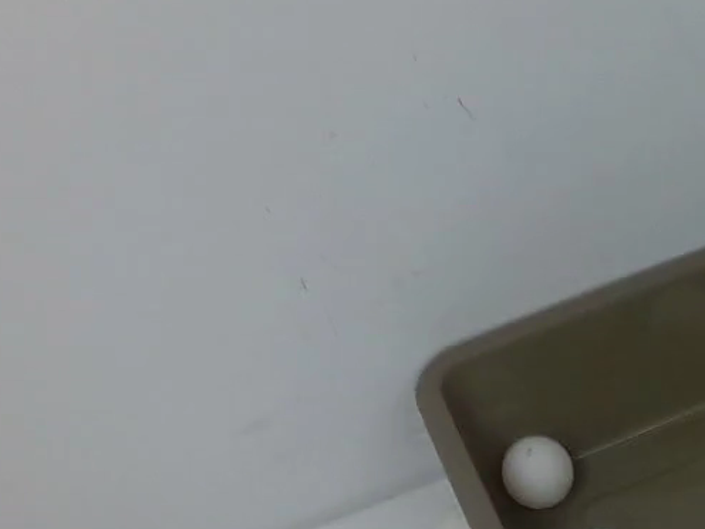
The point at x=257, y=155 vs the point at x=243, y=514: is the first one farther from the camera? Answer yes or no.

no

Looking at this photo, what's the depth of the point at x=553, y=411?

71.2 cm

Please report the distance between the lens and the point at x=520, y=524.

69.1 cm

